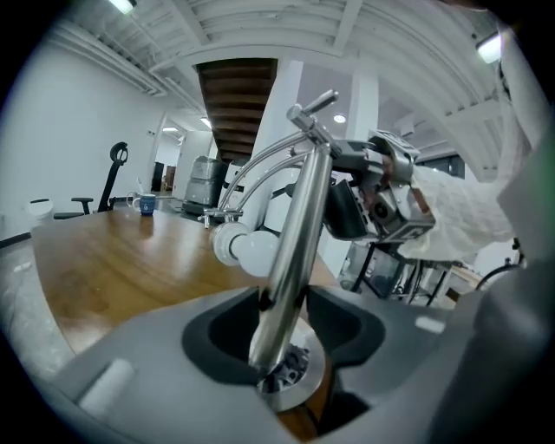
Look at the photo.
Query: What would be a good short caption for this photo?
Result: Gripper at work in an office
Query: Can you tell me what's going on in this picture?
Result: A gripper's dark jaws are around a shiny metal rod with curved arms and a round white bulb-like part, with a wooden table, a blue mug and another mechanical device in view.
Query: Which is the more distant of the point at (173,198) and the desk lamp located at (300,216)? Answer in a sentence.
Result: The point at (173,198) is further.
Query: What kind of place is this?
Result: An office or workshop-like room with white walls
